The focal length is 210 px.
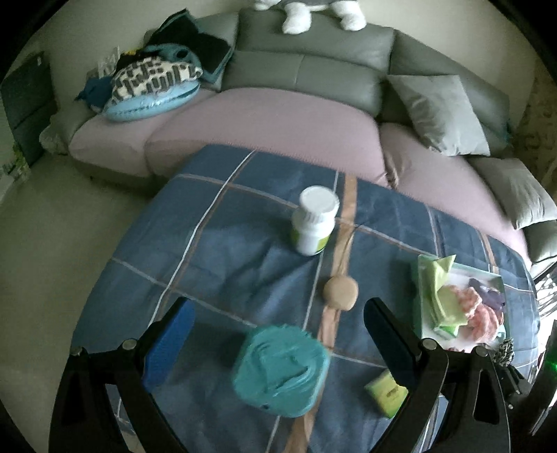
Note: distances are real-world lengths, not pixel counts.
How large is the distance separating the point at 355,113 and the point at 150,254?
828 mm

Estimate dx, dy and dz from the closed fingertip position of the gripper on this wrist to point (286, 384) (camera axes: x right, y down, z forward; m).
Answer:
(0.008, 0.087, 0.020)

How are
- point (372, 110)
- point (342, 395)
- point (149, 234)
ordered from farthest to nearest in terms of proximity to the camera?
point (372, 110) → point (149, 234) → point (342, 395)

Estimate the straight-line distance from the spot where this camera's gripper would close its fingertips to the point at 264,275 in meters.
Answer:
0.161

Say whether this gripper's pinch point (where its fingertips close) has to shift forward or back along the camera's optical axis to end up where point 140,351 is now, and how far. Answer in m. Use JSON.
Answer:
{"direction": "back", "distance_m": 0.069}

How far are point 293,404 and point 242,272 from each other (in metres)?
0.185

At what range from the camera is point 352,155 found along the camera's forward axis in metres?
0.496

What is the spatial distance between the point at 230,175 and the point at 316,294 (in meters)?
0.270

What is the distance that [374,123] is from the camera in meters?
0.713

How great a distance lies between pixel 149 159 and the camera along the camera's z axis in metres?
0.592

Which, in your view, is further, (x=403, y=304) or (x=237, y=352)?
(x=403, y=304)

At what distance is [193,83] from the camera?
66.2 centimetres

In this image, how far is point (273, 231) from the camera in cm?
32.9

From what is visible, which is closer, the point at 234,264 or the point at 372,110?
the point at 234,264

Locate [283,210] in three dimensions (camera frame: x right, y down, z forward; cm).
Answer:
(1.1, -4.9, 35.4)

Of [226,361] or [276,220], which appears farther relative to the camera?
[276,220]

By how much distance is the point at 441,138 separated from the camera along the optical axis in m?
0.533

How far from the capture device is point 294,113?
602mm

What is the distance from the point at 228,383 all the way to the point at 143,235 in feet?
0.851

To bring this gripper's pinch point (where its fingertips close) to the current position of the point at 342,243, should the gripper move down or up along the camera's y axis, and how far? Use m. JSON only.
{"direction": "up", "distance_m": 0.029}

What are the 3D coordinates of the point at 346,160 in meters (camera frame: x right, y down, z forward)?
(0.171, -0.194, 0.481)

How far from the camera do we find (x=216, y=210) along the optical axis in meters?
0.339

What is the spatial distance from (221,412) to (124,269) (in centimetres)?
24.7

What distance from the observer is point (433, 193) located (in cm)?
44.5

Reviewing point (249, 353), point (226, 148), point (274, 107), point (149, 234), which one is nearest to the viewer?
point (249, 353)

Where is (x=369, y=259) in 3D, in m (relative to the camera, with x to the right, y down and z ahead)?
(0.145, 0.031, 0.313)

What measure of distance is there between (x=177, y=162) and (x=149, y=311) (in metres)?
0.487
